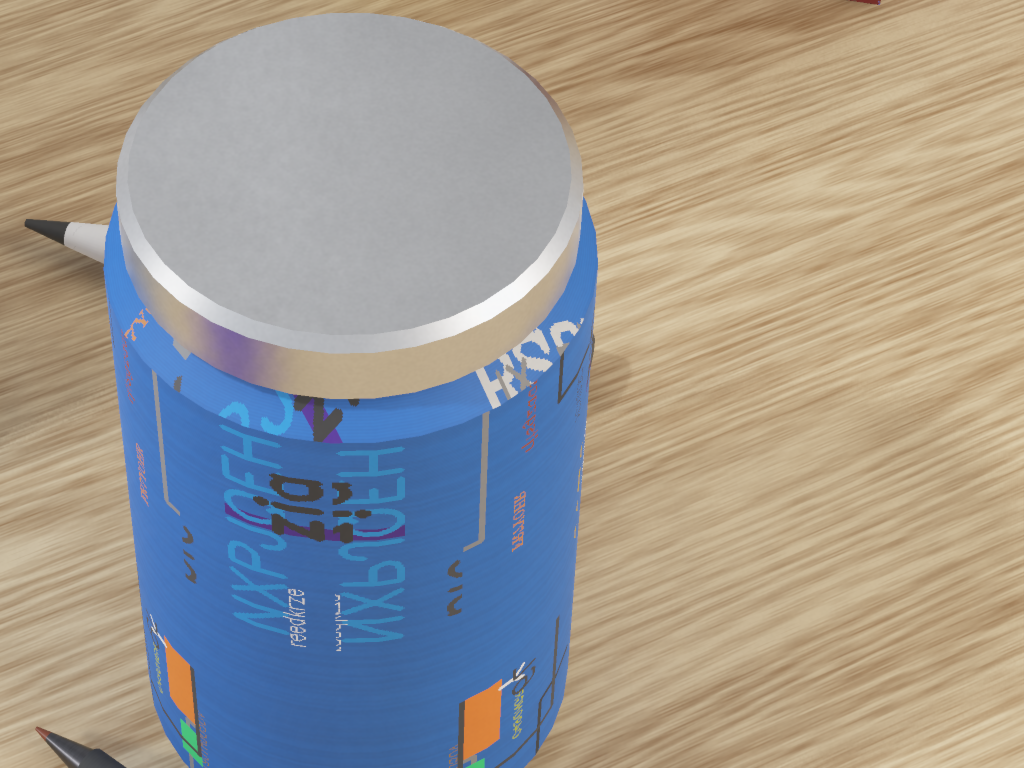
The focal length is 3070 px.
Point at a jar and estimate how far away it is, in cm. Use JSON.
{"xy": [353, 395], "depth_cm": 47.7}
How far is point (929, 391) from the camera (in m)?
0.653
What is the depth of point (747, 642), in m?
0.610
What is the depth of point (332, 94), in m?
0.502
